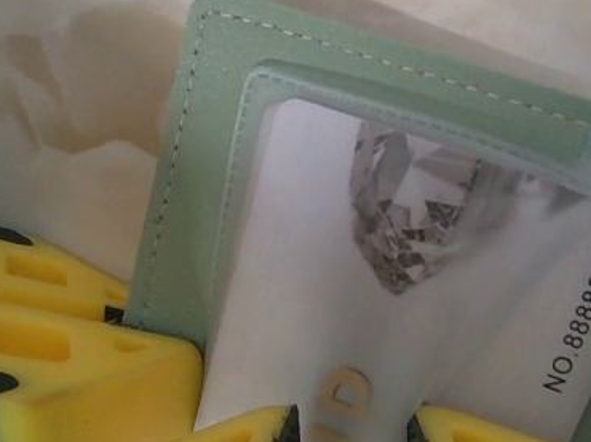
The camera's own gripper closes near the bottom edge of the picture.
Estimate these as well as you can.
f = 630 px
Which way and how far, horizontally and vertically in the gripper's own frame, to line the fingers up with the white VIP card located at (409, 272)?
Right by 0.8 cm and up by 2.4 cm.

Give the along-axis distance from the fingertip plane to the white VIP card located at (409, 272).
0.8 cm.

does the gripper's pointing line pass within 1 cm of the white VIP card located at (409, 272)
No.

